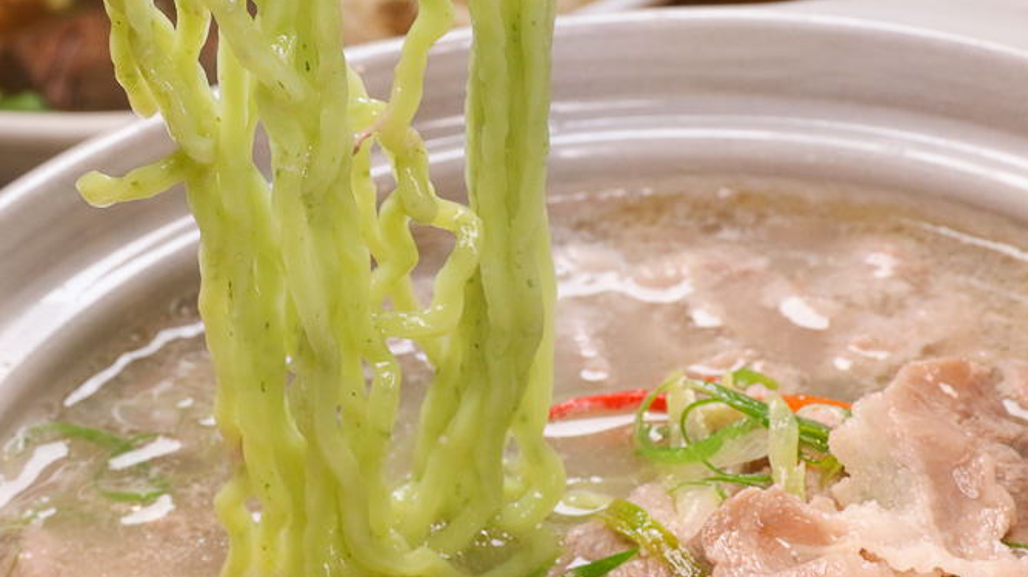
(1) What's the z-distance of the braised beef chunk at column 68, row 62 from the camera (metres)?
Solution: 0.450
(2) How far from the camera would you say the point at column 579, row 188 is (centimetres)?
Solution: 34.1
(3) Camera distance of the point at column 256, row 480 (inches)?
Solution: 11.7
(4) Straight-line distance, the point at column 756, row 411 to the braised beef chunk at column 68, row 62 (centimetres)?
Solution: 19.3
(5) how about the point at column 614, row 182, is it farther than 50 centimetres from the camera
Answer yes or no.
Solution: No
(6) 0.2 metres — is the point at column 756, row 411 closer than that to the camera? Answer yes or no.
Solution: No
